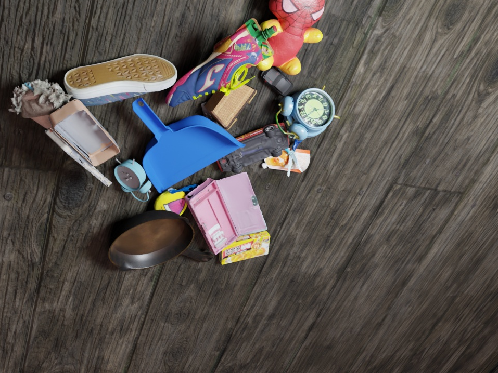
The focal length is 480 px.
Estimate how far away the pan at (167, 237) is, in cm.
128.0
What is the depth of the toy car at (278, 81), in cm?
113.3
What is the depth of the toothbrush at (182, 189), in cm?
121.7
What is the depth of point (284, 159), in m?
1.26
